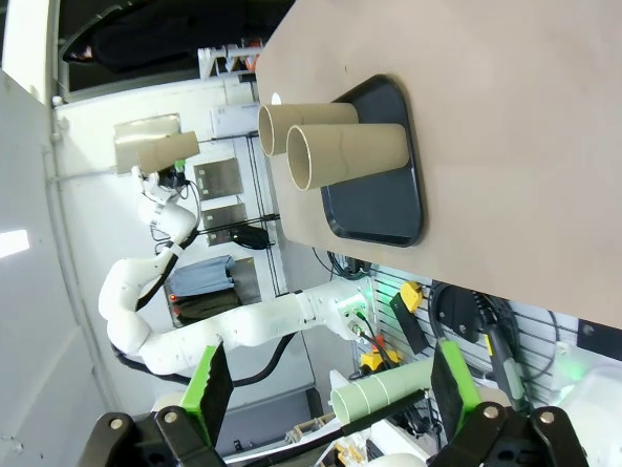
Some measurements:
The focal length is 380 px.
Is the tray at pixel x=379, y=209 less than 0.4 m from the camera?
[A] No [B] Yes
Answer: A
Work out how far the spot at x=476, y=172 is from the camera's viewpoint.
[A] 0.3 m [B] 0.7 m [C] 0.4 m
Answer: C
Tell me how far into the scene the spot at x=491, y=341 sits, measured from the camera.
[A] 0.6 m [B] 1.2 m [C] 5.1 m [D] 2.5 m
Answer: A
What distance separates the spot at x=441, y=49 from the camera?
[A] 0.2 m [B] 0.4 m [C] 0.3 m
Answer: B
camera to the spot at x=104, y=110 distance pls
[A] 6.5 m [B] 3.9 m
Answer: B
